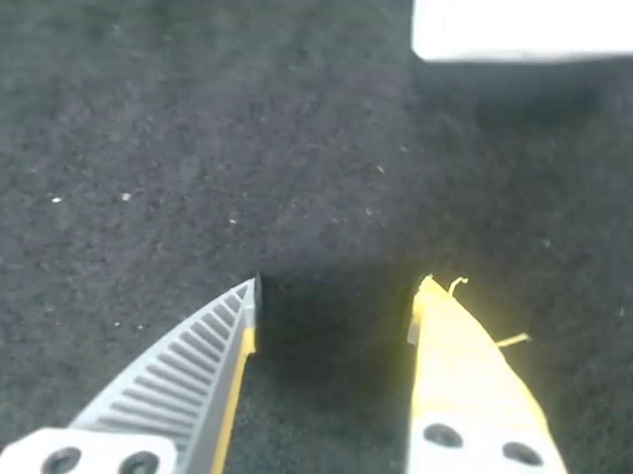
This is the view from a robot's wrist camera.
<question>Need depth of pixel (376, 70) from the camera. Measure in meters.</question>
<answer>0.108 m</answer>
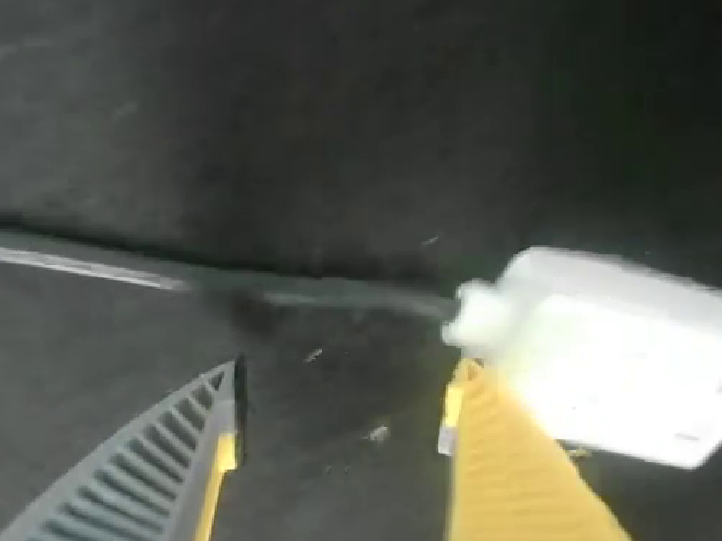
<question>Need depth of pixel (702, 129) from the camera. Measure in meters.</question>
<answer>0.120 m</answer>
